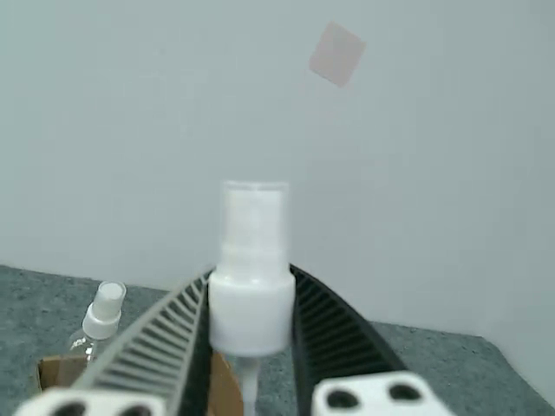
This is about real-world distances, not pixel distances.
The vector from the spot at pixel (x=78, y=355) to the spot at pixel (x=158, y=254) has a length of 26.9 cm.
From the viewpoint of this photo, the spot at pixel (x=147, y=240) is 55.2 cm away.
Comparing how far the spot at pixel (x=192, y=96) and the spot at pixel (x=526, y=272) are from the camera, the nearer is the spot at pixel (x=192, y=96).
